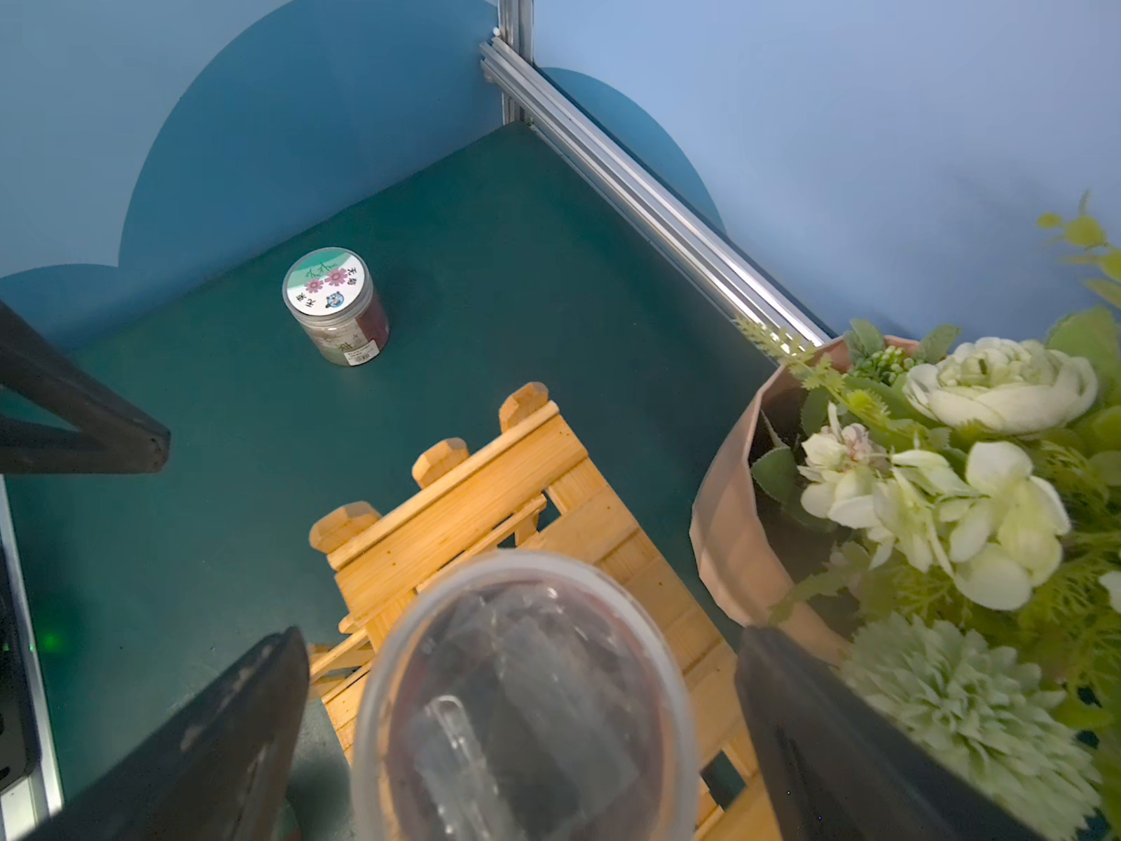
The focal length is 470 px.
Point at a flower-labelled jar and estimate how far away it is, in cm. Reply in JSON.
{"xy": [331, 299], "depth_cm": 45.5}
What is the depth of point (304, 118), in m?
0.527
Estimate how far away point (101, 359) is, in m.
0.533
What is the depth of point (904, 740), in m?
0.061
